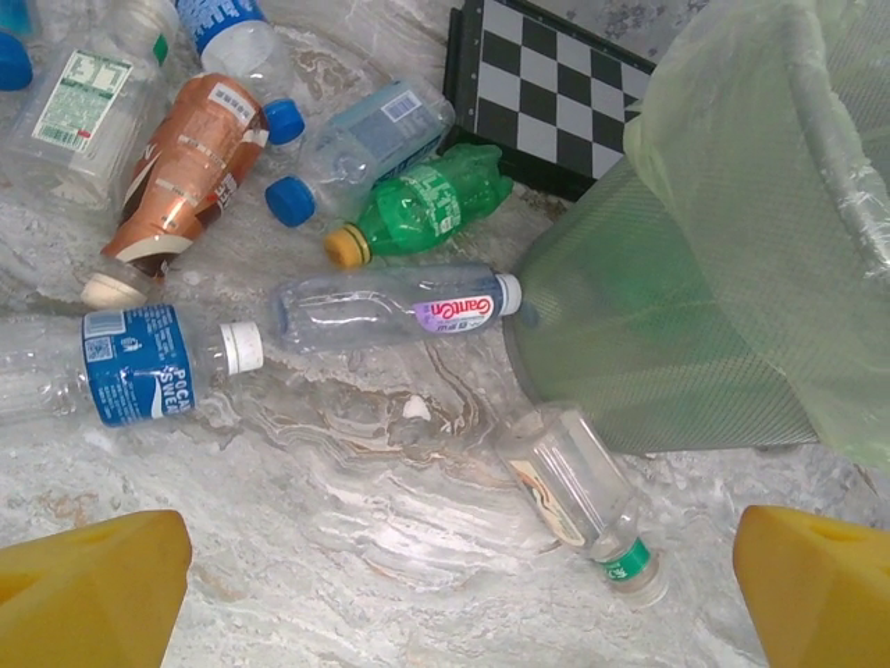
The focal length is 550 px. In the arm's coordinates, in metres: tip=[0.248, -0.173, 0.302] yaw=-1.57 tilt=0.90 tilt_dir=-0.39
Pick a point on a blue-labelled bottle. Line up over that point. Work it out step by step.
Blue-labelled bottle: pixel (139, 365)
Spot straight below the gripper: (257, 541)
Error right in the picture: about -0.076 m
Error up in the picture: about 0.085 m
Picture right, in the arm's axes = (cos(yaw), sin(yaw)) = (cos(-1.57), sin(-1.57)) = (0.001, -1.000)
Picture up, in the arm's axes = (-sin(yaw), cos(yaw)) = (1.000, 0.001)
Move = error right * picture right + error up * picture up = -0.076 * (0.001, -1.000) + 0.085 * (1.000, 0.001) = (0.085, 0.076) m
Goal = tip + move = (0.248, -0.173) + (0.085, 0.076) = (0.333, -0.097) m
Length of the move = sqrt(0.085^2 + 0.076^2) = 0.114 m
Lined up to begin with (within 0.02 m)? 0.114 >= 0.02, so no
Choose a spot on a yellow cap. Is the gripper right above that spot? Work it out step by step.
Yellow cap: pixel (345, 248)
Spot straight below the gripper: (257, 541)
Error right in the picture: about 0.029 m
Error up in the picture: about 0.187 m
Picture right, in the arm's axes = (cos(yaw), sin(yaw)) = (cos(-1.57), sin(-1.57)) = (0.001, -1.000)
Picture up, in the arm's axes = (-sin(yaw), cos(yaw)) = (1.000, 0.001)
Move = error right * picture right + error up * picture up = 0.029 * (0.001, -1.000) + 0.187 * (1.000, 0.001) = (0.187, -0.029) m
Goal = tip + move = (0.248, -0.173) + (0.187, -0.029) = (0.435, -0.202) m
Length of the move = sqrt(0.187^2 + (-0.029)^2) = 0.189 m
Lined up (within 0.02 m)? 0.189 >= 0.02, so no
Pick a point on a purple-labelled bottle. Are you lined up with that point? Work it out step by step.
Purple-labelled bottle: pixel (390, 306)
Spot straight below the gripper: (257, 541)
Error right in the picture: about 0.061 m
Error up in the picture: about 0.147 m
Picture right, in the arm's axes = (cos(yaw), sin(yaw)) = (cos(-1.57), sin(-1.57)) = (0.001, -1.000)
Picture up, in the arm's axes = (-sin(yaw), cos(yaw)) = (1.000, 0.001)
Move = error right * picture right + error up * picture up = 0.061 * (0.001, -1.000) + 0.147 * (1.000, 0.001) = (0.147, -0.061) m
Goal = tip + move = (0.248, -0.173) + (0.147, -0.061) = (0.395, -0.234) m
Length of the move = sqrt(0.147^2 + (-0.061)^2) = 0.159 m
Lined up (within 0.02 m)? 0.159 >= 0.02, so no
